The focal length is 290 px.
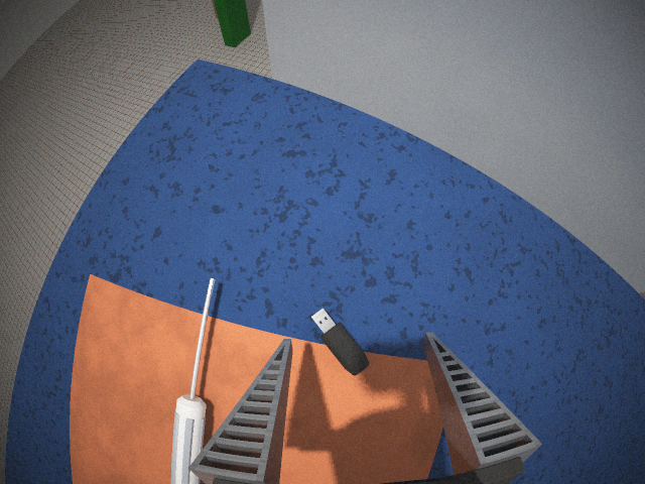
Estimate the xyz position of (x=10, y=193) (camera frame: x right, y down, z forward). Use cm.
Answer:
(-207.6, -32.5, 109.2)

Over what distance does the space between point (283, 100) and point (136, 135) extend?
0.416 feet

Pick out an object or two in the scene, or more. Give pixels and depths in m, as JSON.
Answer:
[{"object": "plug", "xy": [341, 344], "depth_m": 0.149}, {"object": "screwdriver", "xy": [189, 417], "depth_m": 0.128}]

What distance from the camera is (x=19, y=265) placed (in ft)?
3.21

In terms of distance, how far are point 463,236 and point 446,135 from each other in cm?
21.9

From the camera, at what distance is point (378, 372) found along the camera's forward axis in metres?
0.16

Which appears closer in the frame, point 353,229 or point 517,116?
point 353,229

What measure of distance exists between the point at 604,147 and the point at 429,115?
0.730 ft

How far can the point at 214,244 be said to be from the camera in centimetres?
17.3

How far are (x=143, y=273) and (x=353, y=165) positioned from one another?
0.523 ft

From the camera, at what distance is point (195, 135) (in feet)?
0.64

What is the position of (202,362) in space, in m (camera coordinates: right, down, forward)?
(-0.072, 0.072, 0.153)

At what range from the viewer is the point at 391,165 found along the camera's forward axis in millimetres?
193

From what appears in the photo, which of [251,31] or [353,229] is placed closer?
[353,229]

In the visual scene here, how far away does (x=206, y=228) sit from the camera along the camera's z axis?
0.18 metres

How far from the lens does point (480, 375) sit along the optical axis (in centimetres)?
15.5

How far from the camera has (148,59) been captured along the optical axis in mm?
1363
